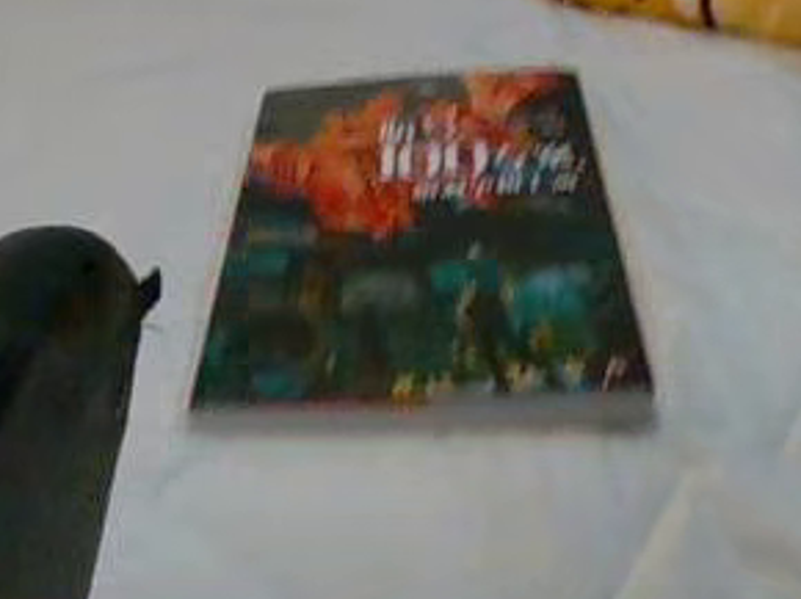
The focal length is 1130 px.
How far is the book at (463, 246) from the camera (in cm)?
40.6
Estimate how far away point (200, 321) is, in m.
0.38
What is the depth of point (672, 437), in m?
0.34
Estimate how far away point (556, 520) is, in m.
0.32
